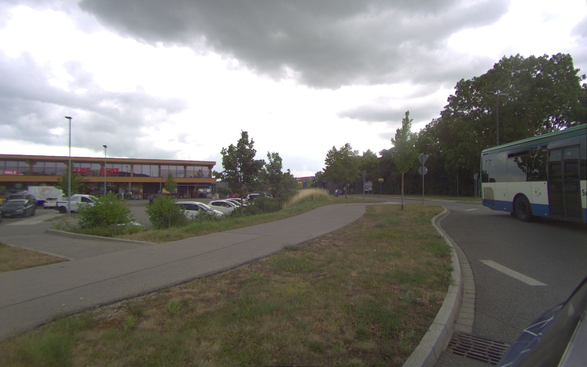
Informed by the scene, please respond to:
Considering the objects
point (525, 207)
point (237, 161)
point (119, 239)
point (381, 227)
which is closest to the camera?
point (119, 239)

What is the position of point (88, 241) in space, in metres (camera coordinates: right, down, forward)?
(-5.59, 1.64, 8.45)

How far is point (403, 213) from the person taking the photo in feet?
47.1

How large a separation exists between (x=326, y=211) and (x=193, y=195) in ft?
193

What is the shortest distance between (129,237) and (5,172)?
58.9 m

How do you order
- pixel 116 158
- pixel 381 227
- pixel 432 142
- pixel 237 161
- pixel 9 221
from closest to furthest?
pixel 381 227
pixel 237 161
pixel 9 221
pixel 432 142
pixel 116 158

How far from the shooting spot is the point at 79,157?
2322 inches

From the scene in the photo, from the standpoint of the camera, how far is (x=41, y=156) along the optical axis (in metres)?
56.5

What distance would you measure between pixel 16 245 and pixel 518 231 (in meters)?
13.3

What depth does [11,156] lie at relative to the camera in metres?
54.8

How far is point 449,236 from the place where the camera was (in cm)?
846

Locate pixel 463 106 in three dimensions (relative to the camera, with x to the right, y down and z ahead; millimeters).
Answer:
(22381, -9175, 39191)

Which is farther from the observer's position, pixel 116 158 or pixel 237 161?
pixel 116 158

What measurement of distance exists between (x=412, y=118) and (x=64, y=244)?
1626 centimetres

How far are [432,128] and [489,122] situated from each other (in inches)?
956

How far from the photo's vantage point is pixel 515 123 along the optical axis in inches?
1432

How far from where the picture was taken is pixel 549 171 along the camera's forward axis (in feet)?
32.5

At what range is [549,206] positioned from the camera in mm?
9968

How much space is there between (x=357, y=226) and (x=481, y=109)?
4432 centimetres

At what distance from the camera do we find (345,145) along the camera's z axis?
3444 cm

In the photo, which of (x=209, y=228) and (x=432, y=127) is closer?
(x=209, y=228)

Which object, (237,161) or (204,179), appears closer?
(237,161)

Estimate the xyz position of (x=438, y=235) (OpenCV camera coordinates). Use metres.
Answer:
(3.88, 1.38, 7.92)
